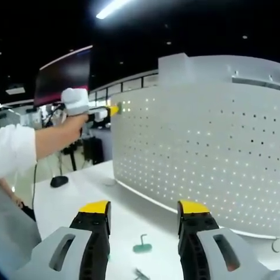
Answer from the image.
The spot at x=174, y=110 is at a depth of 295 mm.
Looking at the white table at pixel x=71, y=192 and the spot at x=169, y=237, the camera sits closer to the spot at x=169, y=237.
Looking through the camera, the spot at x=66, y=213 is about 298 mm away.
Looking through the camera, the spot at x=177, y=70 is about 2417 mm away.
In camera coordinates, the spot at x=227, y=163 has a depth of 218 mm.
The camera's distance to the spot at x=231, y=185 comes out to 213 mm.
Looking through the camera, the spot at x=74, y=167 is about 909 mm away.
